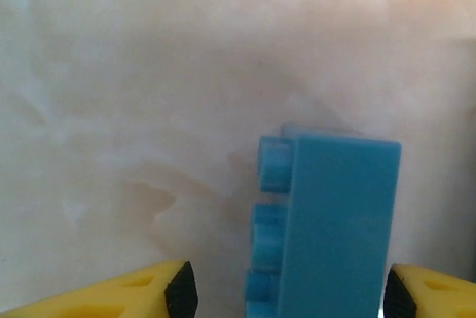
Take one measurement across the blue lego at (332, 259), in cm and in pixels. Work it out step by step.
Actual span ≈ 2.5 cm
Edges: (251, 252), (385, 265)
Apparent span = √((385 - 251)² + (265 - 252)²) = 135 px
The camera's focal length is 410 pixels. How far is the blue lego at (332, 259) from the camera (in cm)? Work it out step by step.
Distance = focal length × actual span / apparent span = 410 × 2.5 / 135 = 7.6 cm
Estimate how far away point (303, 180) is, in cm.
7.2
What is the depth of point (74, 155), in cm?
9.7
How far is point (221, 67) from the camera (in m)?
0.099
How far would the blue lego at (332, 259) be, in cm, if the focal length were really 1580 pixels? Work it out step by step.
Distance = focal length × actual span / apparent span = 1580 × 2.5 / 135 = 29.3 cm
